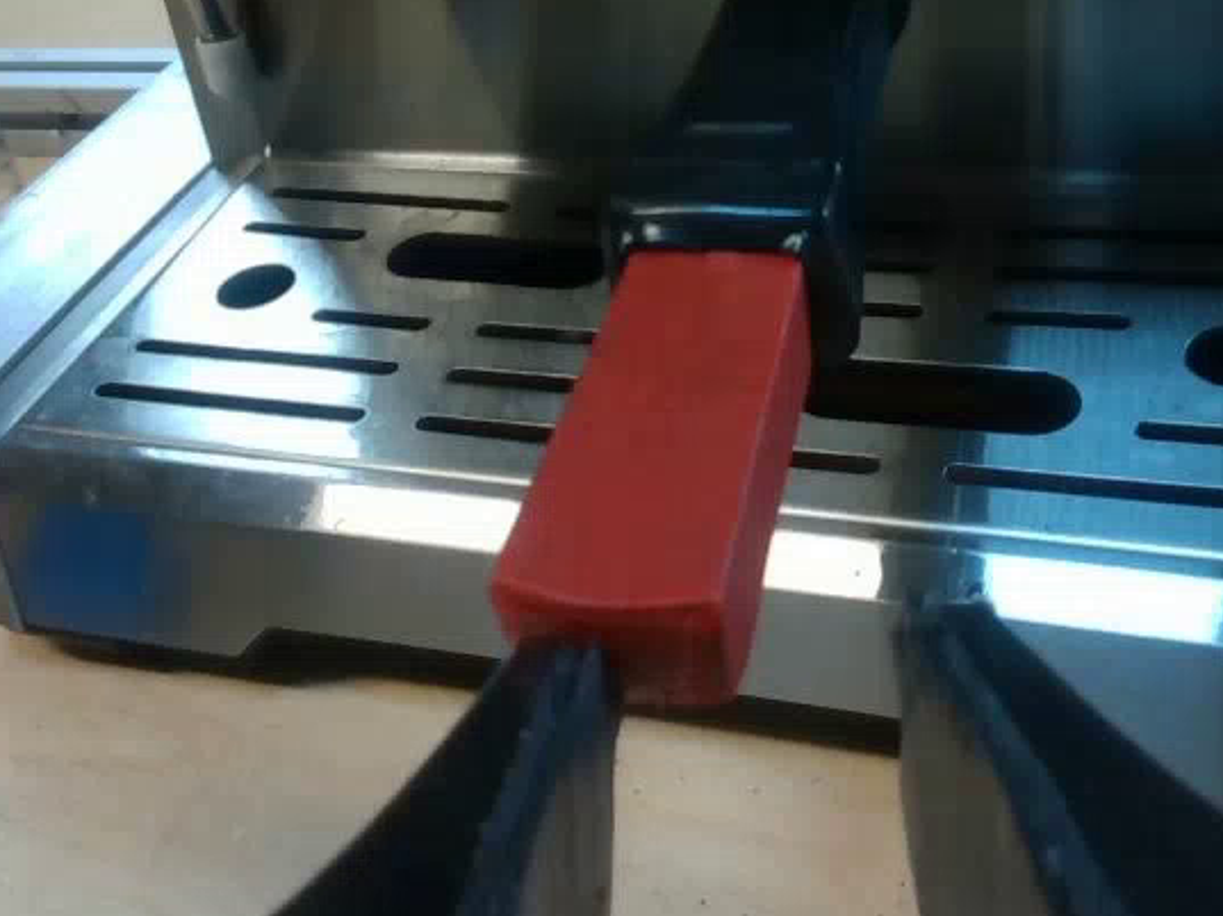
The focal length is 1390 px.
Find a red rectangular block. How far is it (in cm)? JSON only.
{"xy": [643, 529], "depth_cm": 12.2}
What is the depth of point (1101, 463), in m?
0.254
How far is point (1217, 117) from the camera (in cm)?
30.4
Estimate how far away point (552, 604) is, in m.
0.117
